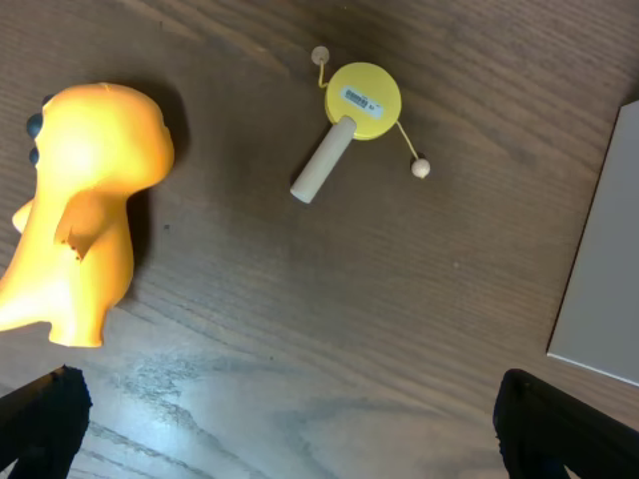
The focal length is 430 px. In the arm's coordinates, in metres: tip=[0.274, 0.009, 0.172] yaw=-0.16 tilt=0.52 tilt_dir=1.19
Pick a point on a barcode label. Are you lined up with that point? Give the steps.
Barcode label: at (352, 95)
Going straight down, the gripper lands at: (249, 306)
Offset right in the picture: about 0.063 m
Offset up in the picture: about 0.136 m
Picture right, in the arm's axes = (cos(yaw), sin(yaw)) = (cos(-0.16), sin(-0.16)) = (0.987, -0.159)
Picture up, in the arm's axes = (-sin(yaw), cos(yaw)) = (0.159, 0.987)
Move = offset right * picture right + offset up * picture up = 0.063 * (0.987, -0.159) + 0.136 * (0.159, 0.987) = (0.084, 0.124) m
Target = tip + move = (0.274, 0.009) + (0.084, 0.124) = (0.358, 0.133) m
Length of the move = sqrt(0.084^2 + 0.124^2) = 0.150 m
Lined up (within 0.02 m)? 0.150 >= 0.02, so no
